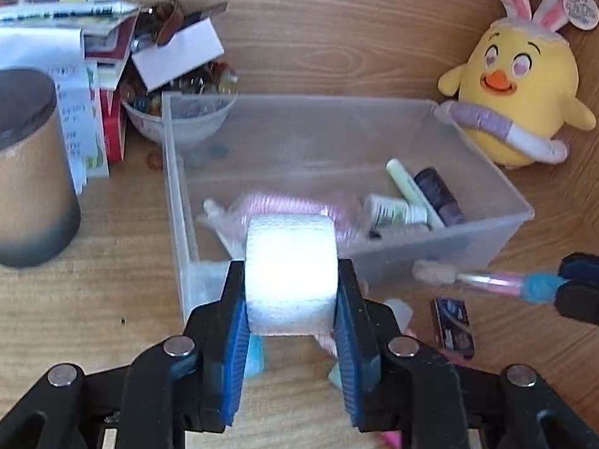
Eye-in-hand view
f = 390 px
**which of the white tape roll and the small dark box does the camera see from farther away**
The small dark box.

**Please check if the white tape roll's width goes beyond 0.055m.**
No.

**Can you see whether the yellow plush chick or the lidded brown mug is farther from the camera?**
The yellow plush chick.

